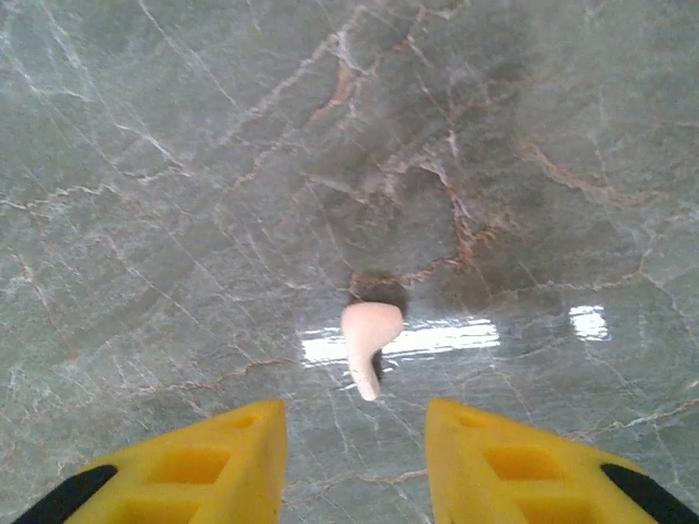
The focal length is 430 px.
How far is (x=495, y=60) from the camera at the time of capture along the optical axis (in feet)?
0.287

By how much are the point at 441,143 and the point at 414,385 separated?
6.9 cm

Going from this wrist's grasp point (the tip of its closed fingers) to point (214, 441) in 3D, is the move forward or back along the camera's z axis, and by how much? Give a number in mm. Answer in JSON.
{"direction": "back", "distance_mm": 22}

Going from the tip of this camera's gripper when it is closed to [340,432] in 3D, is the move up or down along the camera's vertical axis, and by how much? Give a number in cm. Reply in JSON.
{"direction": "down", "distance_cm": 2.1}

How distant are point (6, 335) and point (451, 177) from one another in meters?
0.164

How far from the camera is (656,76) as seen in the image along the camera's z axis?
0.083m

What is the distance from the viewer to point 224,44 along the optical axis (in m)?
0.097

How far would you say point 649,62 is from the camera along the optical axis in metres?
0.082

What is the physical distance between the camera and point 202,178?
112mm

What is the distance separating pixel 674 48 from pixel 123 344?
16.6 cm

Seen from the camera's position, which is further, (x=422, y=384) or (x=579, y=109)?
(x=422, y=384)

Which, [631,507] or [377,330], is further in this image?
[377,330]

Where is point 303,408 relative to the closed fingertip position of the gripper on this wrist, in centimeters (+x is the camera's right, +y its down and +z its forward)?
(-1.7, 1.3, 4.3)

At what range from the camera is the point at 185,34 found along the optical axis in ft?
0.322

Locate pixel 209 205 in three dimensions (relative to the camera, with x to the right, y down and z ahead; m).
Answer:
(-0.039, -0.014, 0.115)

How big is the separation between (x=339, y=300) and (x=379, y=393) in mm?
33

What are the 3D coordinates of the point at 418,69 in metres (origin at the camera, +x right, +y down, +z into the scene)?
(0.014, -0.041, 0.091)

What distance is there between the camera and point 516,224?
3.93 inches

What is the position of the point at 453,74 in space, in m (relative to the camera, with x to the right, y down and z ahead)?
(0.021, -0.039, 0.090)

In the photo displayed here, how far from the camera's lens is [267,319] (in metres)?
0.126

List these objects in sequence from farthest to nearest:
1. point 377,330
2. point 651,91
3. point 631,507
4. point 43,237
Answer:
1. point 43,237
2. point 377,330
3. point 651,91
4. point 631,507

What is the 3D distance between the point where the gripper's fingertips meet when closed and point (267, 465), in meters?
0.024

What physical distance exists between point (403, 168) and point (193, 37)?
57 millimetres

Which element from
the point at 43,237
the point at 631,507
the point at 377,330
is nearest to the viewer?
the point at 631,507

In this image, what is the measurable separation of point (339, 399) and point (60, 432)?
0.122 meters

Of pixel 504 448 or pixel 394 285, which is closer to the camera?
pixel 504 448

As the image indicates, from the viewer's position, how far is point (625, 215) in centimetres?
9.4
